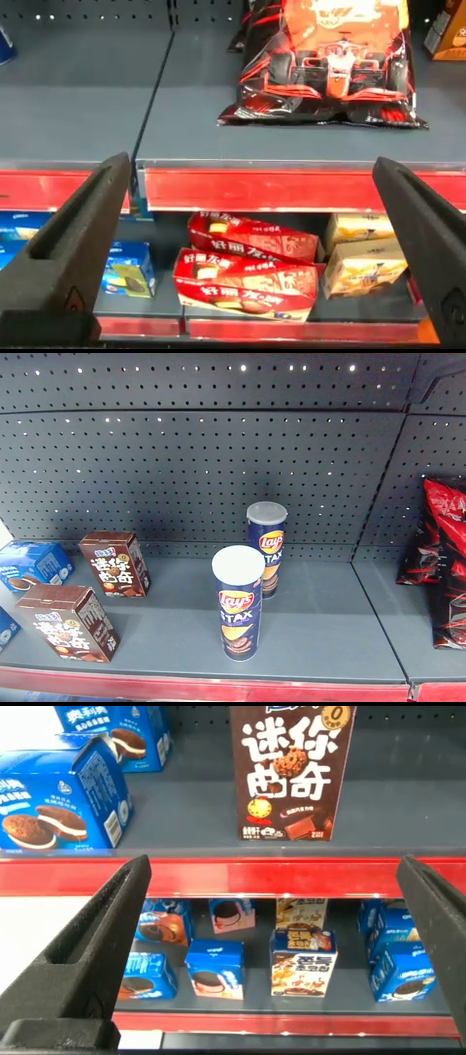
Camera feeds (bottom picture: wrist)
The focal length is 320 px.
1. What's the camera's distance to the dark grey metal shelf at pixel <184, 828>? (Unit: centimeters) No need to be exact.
I'd say 33 cm.
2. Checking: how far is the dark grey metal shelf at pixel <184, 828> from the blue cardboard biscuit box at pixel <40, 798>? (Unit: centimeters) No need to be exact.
About 13 cm apart.
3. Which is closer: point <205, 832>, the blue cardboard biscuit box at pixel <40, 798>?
The blue cardboard biscuit box at pixel <40, 798>, I think.
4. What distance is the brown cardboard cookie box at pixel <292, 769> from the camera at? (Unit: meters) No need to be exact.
Close to 0.26 m.
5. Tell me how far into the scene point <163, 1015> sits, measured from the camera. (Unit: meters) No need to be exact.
The camera is 0.59 m from point <163, 1015>.
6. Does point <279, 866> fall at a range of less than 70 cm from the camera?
Yes.
